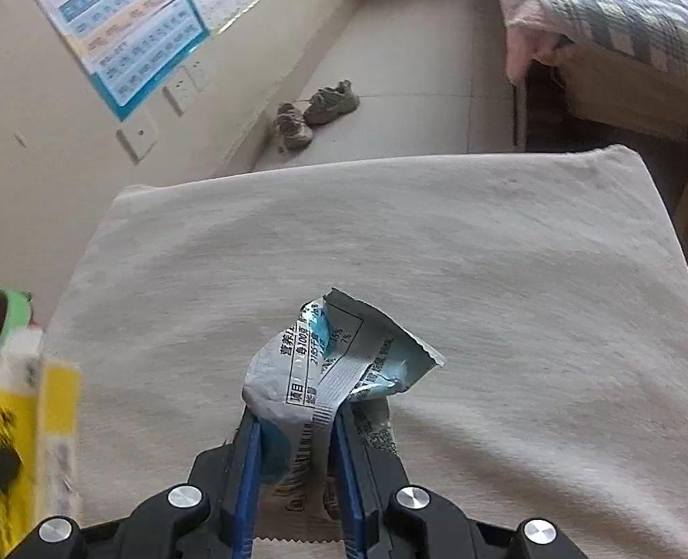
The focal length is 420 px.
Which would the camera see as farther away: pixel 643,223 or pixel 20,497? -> pixel 643,223
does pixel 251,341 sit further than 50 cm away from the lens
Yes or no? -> no
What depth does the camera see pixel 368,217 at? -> 31.3 cm
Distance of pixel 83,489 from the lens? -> 22.8 cm
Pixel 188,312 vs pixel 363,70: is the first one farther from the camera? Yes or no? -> no
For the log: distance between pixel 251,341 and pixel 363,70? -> 136.1 cm
